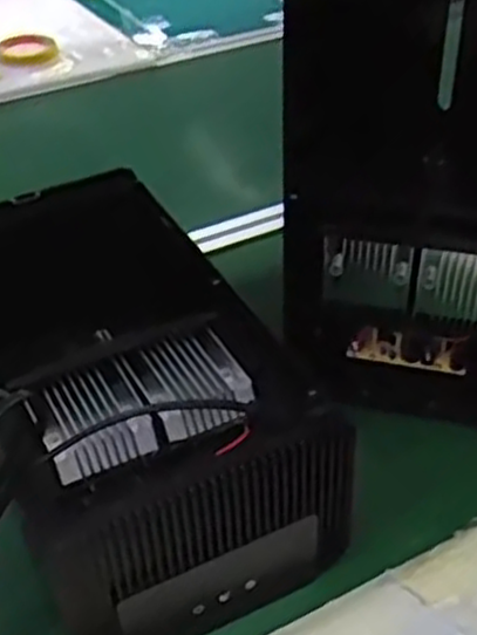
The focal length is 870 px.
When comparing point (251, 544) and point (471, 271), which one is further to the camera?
point (471, 271)

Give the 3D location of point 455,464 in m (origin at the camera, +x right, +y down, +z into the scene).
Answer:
(0.161, 0.110, 0.641)

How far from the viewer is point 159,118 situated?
3.558ft

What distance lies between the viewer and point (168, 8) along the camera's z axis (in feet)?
5.512

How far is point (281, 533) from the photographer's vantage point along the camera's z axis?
1.772ft

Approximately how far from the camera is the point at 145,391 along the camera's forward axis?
1.867ft

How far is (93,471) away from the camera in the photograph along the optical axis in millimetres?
540

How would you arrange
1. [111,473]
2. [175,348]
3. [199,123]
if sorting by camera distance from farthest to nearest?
[199,123] → [175,348] → [111,473]

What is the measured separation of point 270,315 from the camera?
697 millimetres

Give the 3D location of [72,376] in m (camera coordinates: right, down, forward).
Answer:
(-0.110, 0.040, 0.583)

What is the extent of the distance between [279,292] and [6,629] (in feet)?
1.024

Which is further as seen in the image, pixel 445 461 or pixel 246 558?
pixel 445 461

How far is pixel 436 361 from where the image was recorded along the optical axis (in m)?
0.721

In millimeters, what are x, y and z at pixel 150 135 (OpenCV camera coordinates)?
(-108, -224, 1101)

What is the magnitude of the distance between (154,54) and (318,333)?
72.6 centimetres

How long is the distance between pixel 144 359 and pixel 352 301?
0.188 m

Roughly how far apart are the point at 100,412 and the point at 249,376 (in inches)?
3.94

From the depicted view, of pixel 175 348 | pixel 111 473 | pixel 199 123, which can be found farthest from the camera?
pixel 199 123

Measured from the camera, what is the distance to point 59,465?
54.2 cm

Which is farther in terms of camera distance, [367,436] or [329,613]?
[367,436]

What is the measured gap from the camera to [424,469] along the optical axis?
0.639m

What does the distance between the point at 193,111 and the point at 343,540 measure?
0.636 metres

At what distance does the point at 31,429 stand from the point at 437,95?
0.390 m
